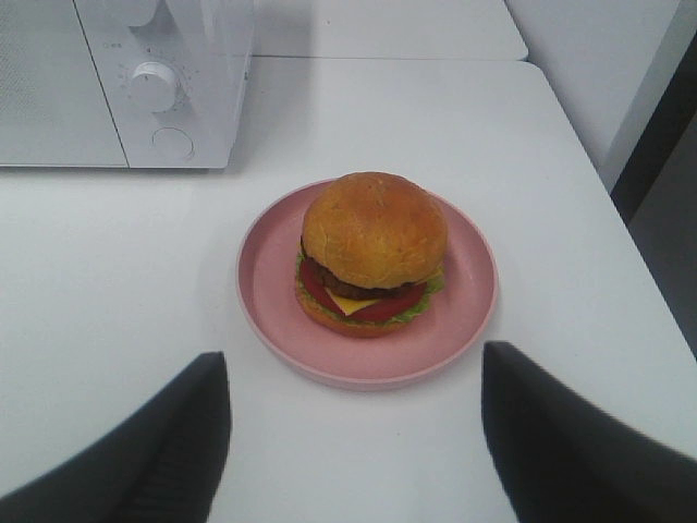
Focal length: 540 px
Query: Is the burger near (373, 251) more in the foreground than the point at (664, 89)? Reply YES or NO.
Result: YES
Query: Is the point at (100, 422) more in the foreground than the plate near (474, 295)? Reply YES or NO.
Result: YES
Query: Is the point at (170, 165) more in the foreground than the point at (290, 34)? Reply YES or NO.
Result: YES
Query: Is the point at (45, 80) more in the foreground than the point at (328, 195)? Reply YES or NO.
Result: NO
